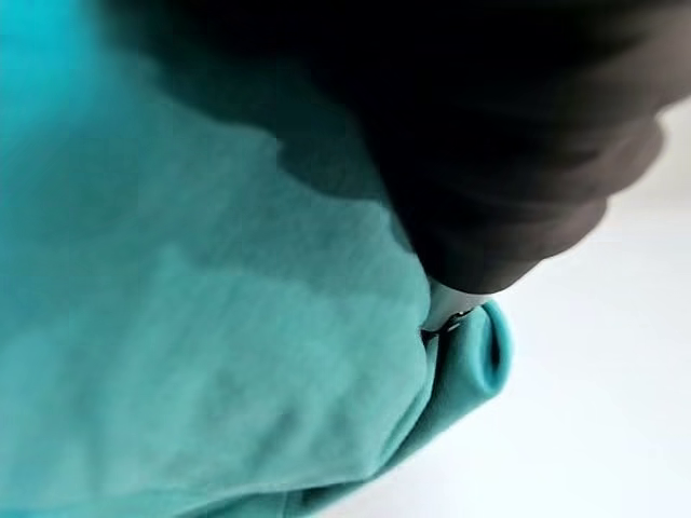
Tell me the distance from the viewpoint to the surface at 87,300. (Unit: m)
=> 0.061m
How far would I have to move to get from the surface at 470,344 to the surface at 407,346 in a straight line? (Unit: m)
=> 0.027m
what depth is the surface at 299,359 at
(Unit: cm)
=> 7.4cm
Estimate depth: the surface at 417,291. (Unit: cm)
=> 8.1cm
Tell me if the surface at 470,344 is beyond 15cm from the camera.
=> no
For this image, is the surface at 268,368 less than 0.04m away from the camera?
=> no
